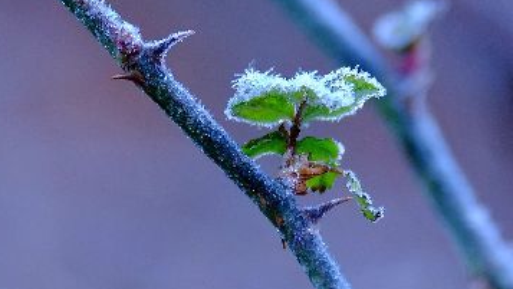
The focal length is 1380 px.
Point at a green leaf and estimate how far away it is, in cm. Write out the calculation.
Location: (341, 94)
Endpoints: (303, 109), (375, 79)
Size in pixels = sqrt((375 - 303)^2 + (109 - 79)^2) = 78 px
Actual size: about 1.2 cm
Depth = focal length * actual size / size in pixels = 1380 * 1.2 / 78 = 21.2 cm
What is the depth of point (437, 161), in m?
0.255
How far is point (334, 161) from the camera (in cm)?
21.8
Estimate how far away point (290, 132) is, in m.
0.219
